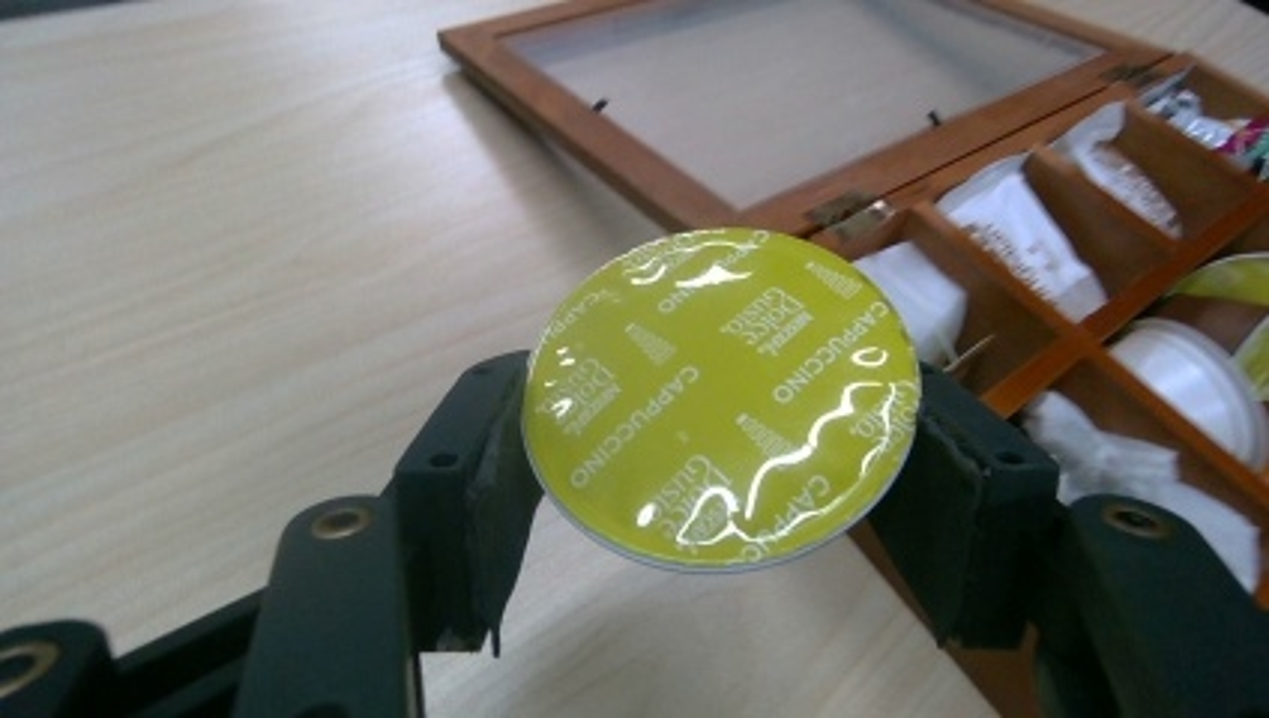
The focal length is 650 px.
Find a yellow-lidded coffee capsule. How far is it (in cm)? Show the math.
Pixel: (725, 387)
Edge pixels: (531, 376), (914, 424)
Size in pixels = √((914 - 531)² + (424 - 376)²) = 386 px
Physical size ≈ 5.2 cm
Depth = focal length × physical size / size in pixels = 650 × 5.2 / 386 = 8.8 cm
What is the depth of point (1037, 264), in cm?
21.2
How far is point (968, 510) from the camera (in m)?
0.07
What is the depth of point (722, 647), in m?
0.17
